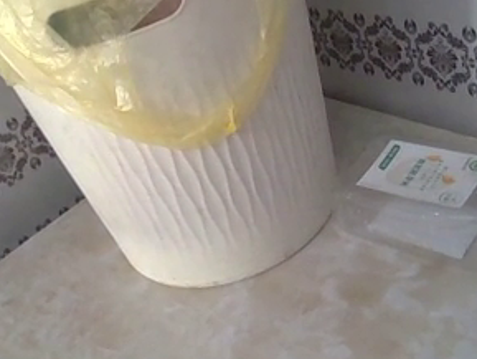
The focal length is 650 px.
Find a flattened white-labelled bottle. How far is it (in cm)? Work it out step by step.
Position in the image: (433, 197)
Edge pixels: (445, 255), (458, 148)
Apparent size = √((458 - 445)² + (255 - 148)²) = 108 px
Real size ≈ 8.4 cm
Depth = focal length · real size / apparent size = 650 · 8.4 / 108 = 50.6 cm
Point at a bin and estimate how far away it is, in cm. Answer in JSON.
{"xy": [195, 123], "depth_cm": 44.1}
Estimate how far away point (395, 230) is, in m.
0.538
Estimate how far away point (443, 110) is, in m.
0.626
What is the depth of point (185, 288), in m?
0.569
